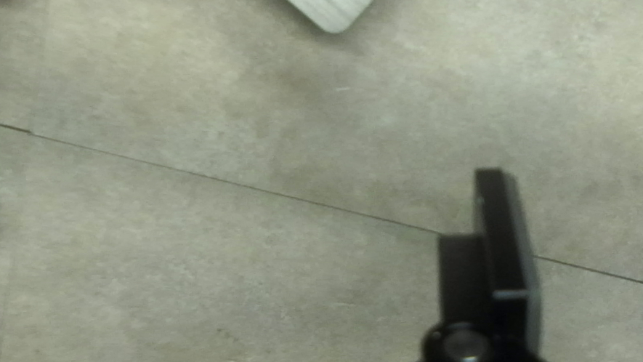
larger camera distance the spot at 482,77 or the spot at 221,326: spot at 221,326
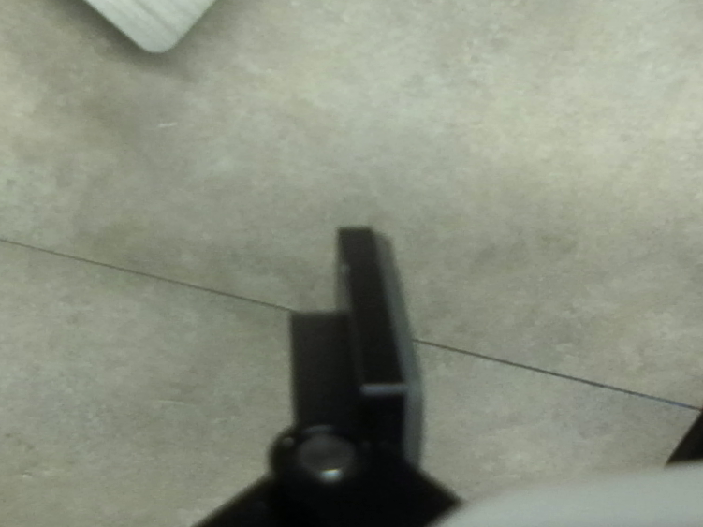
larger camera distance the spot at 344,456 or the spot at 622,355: spot at 622,355
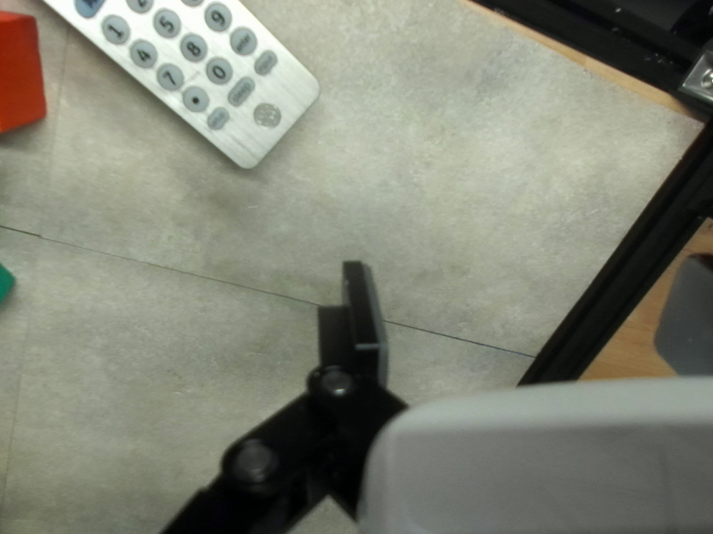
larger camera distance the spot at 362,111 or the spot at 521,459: spot at 362,111
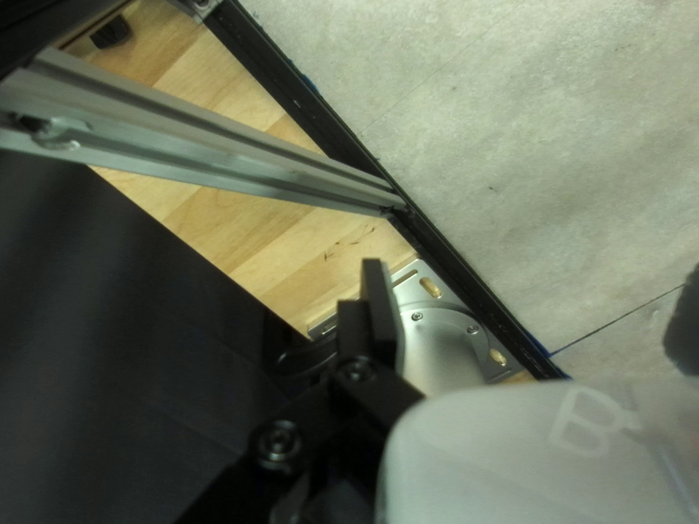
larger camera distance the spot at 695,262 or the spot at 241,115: spot at 695,262
